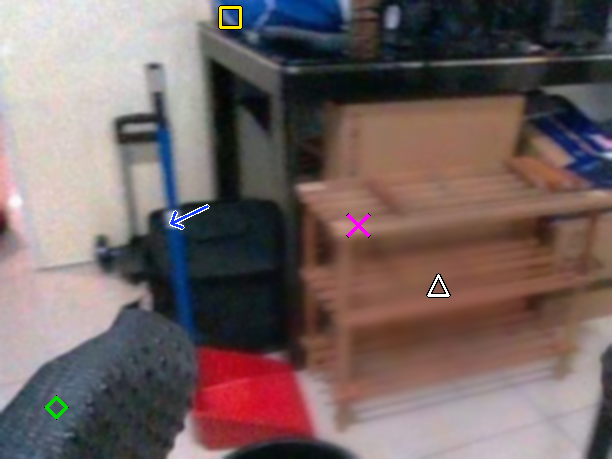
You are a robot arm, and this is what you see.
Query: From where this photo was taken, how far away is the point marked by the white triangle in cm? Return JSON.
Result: {"value_cm": 127.8}
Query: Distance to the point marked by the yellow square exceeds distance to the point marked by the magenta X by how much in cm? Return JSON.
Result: {"value_cm": 43.5}
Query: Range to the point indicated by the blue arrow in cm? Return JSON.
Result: {"value_cm": 114.4}
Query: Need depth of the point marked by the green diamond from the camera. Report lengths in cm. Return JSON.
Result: {"value_cm": 7.1}
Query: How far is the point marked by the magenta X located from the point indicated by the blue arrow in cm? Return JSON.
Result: {"value_cm": 31.9}
